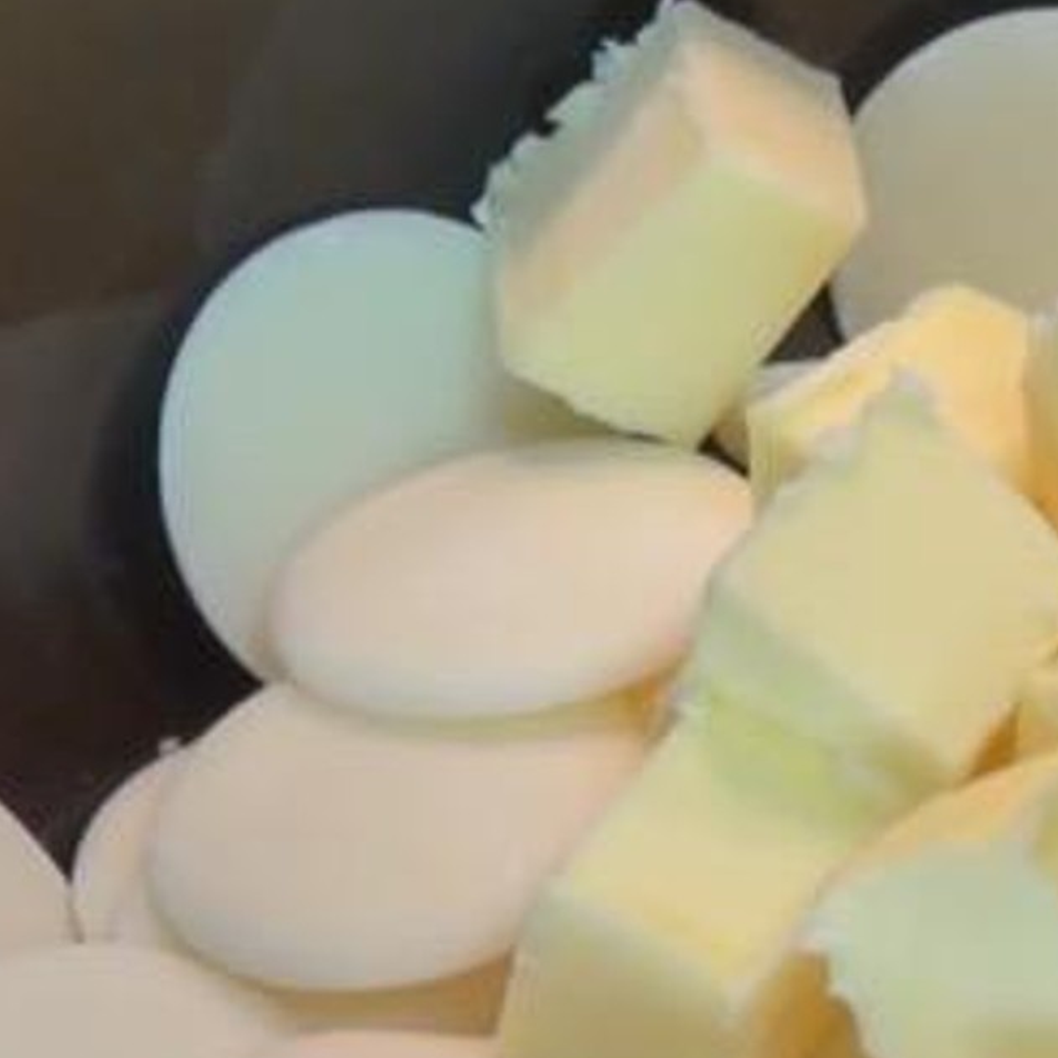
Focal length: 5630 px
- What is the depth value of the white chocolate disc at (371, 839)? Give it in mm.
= 328
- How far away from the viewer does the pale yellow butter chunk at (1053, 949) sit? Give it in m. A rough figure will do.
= 0.31
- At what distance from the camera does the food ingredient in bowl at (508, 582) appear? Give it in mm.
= 335
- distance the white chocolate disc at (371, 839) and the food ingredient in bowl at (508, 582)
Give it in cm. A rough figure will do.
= 2
